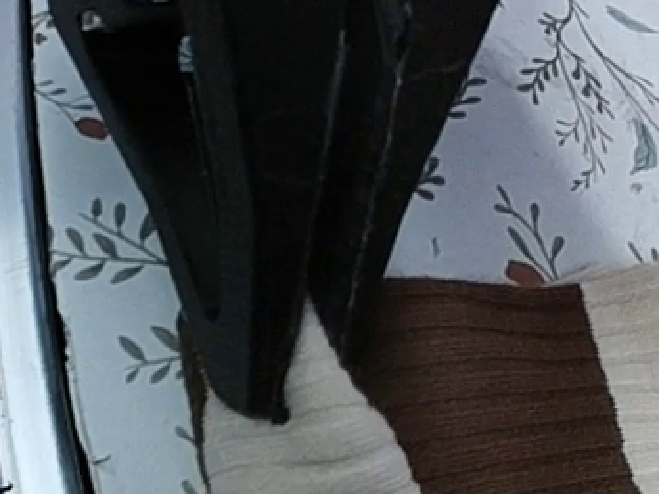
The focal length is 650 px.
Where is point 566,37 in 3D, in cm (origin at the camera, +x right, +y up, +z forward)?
(8.2, 7.1, 20.6)

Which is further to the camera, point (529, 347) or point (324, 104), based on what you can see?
point (529, 347)

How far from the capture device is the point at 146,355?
4.50 inches

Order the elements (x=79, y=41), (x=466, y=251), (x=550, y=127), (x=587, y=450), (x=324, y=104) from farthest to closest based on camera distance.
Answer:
(x=550, y=127) → (x=466, y=251) → (x=587, y=450) → (x=79, y=41) → (x=324, y=104)

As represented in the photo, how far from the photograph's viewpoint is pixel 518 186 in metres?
0.162

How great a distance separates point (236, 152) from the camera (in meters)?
0.072

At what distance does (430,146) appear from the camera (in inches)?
3.54

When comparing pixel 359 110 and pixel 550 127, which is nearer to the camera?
pixel 359 110

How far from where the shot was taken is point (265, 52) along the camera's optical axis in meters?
0.066

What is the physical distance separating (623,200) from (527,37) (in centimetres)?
6.4

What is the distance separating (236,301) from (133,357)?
0.127 feet

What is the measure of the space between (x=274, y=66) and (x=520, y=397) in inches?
3.50

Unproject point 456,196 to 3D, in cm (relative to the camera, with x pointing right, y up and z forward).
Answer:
(3.1, 1.2, 15.4)

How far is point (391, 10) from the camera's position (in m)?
0.081

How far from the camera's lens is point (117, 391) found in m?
0.109

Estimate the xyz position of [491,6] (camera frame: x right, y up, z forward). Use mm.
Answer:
(23, 33, 85)

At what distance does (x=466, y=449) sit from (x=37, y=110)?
11.7cm

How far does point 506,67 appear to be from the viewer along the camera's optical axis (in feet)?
0.612

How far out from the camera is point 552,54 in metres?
0.198

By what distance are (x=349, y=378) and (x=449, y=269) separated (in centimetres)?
5.3

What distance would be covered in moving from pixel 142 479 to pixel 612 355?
0.338ft

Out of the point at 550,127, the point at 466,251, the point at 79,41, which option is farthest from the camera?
the point at 550,127

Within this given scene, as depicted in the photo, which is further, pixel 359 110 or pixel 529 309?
pixel 529 309
